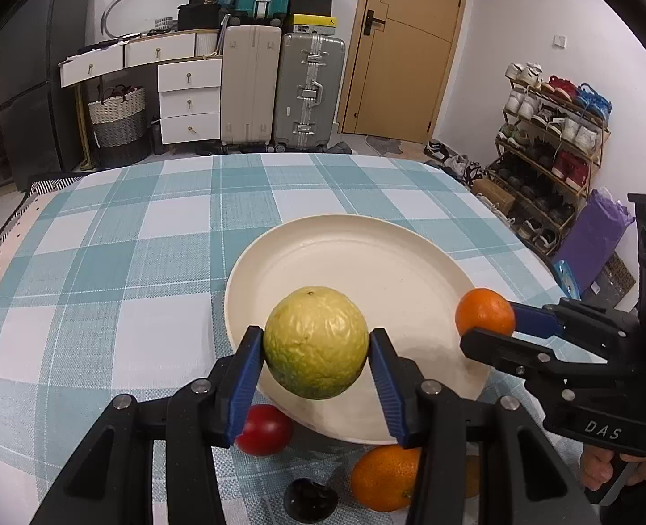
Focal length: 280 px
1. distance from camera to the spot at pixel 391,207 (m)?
~0.336 m.
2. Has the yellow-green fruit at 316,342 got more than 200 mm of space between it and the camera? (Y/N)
N.
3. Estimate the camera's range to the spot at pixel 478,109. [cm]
~163.7 cm.
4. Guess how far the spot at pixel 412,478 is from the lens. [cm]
~9.4 cm.
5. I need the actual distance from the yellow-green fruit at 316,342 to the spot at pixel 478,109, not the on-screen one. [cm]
~230.3 cm.
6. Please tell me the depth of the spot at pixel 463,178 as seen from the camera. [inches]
~63.0 in.
